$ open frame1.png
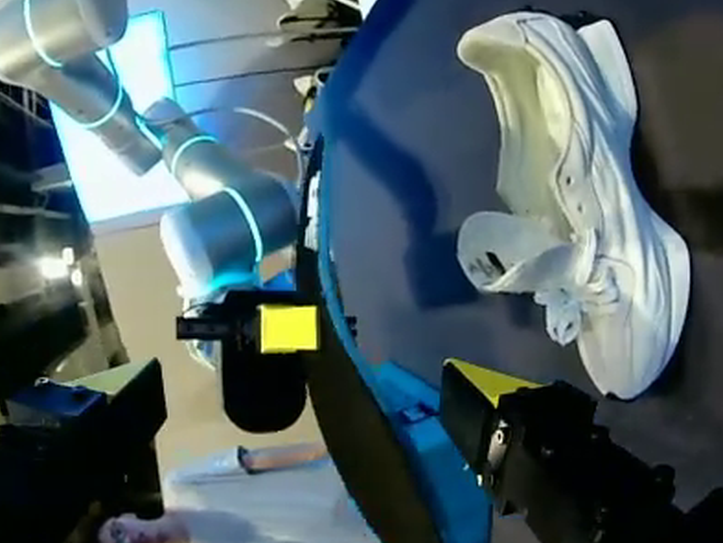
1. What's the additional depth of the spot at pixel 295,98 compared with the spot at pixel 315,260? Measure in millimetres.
My estimate is 1924 mm.
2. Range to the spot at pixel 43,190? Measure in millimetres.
The depth is 4521 mm.
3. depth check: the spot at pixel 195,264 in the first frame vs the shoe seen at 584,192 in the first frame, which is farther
The spot at pixel 195,264 in the first frame is the farther one.
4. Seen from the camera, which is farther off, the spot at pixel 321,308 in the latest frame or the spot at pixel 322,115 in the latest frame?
The spot at pixel 322,115 in the latest frame, by depth.
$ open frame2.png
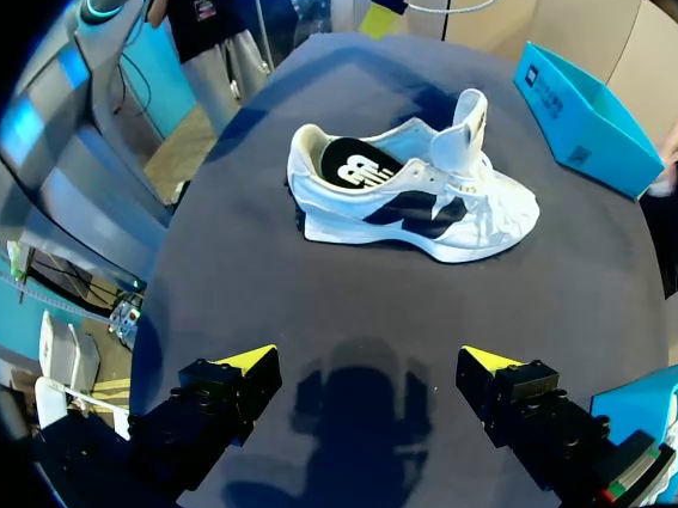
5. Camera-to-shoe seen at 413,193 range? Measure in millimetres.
203 mm.
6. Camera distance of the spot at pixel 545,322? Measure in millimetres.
That's 217 mm.
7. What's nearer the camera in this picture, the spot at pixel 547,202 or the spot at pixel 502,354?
The spot at pixel 502,354, I think.
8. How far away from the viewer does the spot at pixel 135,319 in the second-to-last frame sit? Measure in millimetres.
2174 mm.
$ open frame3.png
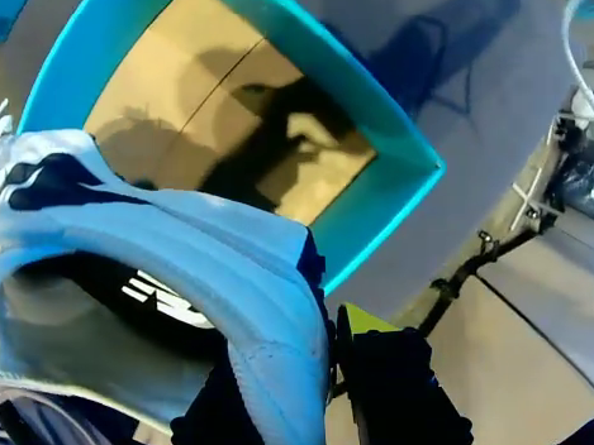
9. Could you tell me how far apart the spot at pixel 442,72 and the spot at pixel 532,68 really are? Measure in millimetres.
Approximately 239 mm.
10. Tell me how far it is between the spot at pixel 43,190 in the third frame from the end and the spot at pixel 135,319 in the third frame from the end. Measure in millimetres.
Roughly 4512 mm.
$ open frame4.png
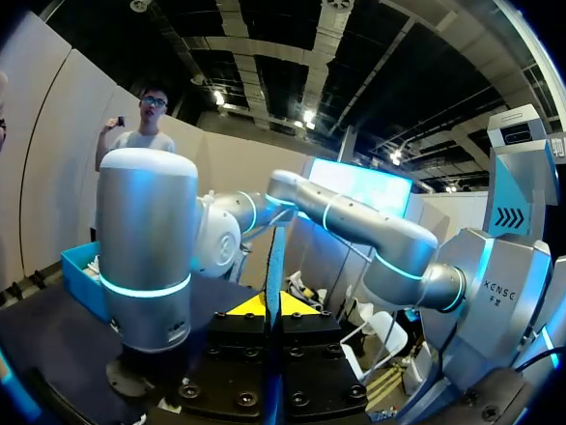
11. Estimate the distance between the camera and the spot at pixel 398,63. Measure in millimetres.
2794 mm or so.
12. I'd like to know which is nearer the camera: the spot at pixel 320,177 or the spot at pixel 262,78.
The spot at pixel 320,177 is closest.
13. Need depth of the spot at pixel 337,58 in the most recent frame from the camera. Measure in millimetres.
The depth is 3408 mm.
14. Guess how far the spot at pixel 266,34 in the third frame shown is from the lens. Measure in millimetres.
Estimated at 250 mm.
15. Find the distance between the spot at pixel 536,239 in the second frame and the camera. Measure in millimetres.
Its depth is about 262 mm.
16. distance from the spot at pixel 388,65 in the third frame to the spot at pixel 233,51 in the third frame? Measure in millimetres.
I'd say 201 mm.
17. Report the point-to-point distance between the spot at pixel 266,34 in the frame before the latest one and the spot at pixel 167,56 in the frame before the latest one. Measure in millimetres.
Close to 133 mm.
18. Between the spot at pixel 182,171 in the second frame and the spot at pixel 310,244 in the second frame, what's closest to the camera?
Should be the spot at pixel 310,244 in the second frame.
